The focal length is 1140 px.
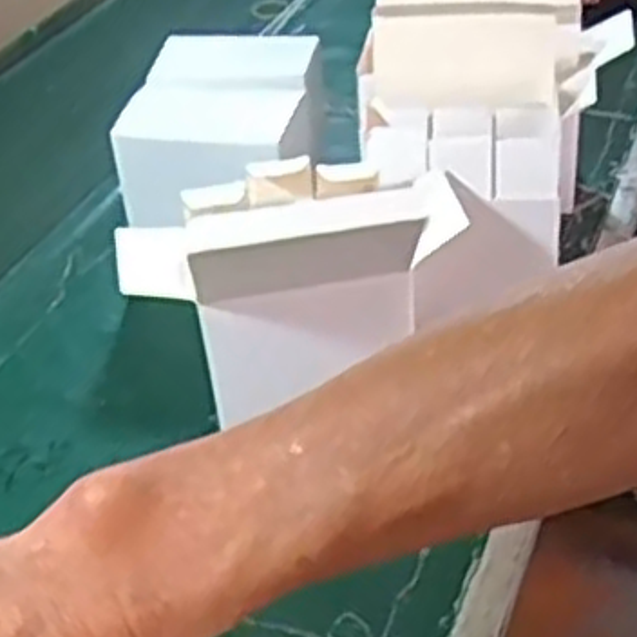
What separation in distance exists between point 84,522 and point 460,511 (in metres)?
0.11

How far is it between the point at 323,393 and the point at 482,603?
277 millimetres

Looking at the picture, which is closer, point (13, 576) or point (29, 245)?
point (13, 576)

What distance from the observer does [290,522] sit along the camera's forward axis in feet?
1.06

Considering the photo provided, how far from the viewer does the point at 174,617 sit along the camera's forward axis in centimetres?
32.8

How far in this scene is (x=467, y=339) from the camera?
323mm

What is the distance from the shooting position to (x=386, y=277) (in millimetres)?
617

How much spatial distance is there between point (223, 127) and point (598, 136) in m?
0.35

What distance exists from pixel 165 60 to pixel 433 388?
1.950 feet

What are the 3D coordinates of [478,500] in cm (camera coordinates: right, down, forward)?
(4.5, 5.2, 32.0)

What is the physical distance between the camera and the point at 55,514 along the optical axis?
344mm

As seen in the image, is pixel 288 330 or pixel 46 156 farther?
pixel 46 156

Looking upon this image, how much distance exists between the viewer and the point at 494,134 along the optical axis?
2.222 ft

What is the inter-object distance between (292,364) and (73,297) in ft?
0.78

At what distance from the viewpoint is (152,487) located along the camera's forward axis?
1.106 ft

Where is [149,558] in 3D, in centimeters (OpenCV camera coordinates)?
(-4.8, 6.9, 33.1)

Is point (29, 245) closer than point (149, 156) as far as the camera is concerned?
No

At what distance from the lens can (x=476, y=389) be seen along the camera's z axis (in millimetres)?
314

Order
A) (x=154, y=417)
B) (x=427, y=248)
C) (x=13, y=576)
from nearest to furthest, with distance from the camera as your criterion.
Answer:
(x=13, y=576) → (x=427, y=248) → (x=154, y=417)

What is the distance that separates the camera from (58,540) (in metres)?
0.34

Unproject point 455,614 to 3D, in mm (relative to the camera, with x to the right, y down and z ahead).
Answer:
(69, 148, 566)

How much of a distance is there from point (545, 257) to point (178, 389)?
9.46 inches

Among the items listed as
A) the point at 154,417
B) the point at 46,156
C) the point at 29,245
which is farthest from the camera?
the point at 46,156
